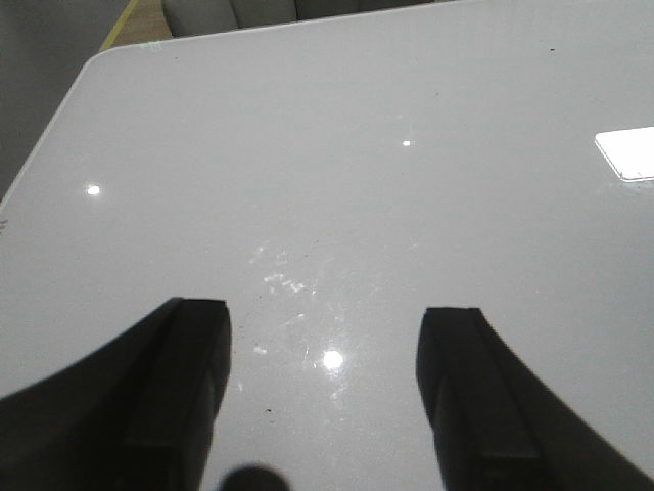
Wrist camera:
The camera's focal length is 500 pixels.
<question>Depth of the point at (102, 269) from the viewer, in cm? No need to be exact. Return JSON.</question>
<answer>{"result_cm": 44}</answer>
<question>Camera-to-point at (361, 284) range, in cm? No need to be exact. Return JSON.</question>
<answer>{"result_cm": 39}</answer>
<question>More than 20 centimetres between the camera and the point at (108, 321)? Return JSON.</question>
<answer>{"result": true}</answer>
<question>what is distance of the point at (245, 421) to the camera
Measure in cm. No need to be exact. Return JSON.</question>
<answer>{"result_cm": 33}</answer>
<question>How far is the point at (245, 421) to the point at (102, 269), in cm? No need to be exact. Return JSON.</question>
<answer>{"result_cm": 21}</answer>
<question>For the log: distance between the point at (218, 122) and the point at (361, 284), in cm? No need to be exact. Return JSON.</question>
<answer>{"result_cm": 30}</answer>
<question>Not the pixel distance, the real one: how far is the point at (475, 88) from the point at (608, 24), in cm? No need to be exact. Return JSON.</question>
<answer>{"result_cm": 22}</answer>
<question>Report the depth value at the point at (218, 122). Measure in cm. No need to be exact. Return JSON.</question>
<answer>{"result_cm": 59}</answer>
